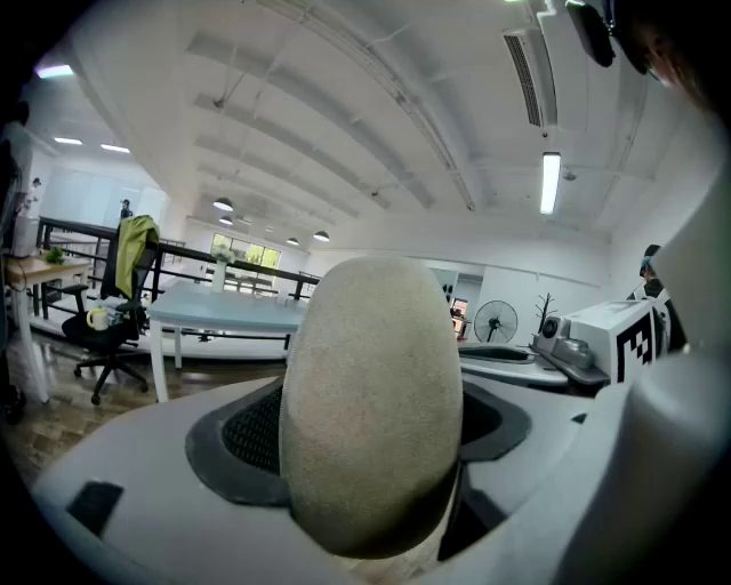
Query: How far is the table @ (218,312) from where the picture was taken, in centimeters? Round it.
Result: 75
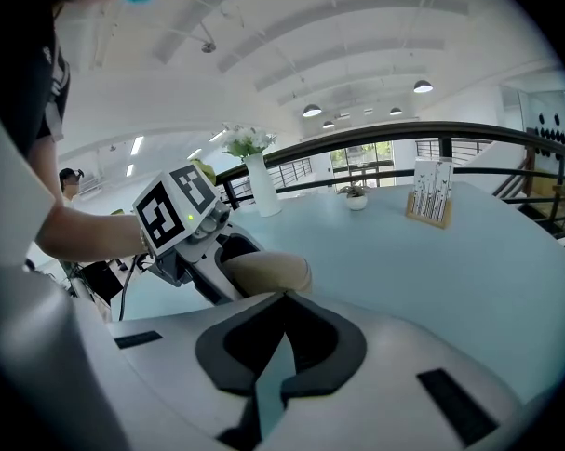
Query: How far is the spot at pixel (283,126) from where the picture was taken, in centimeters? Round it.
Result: 496
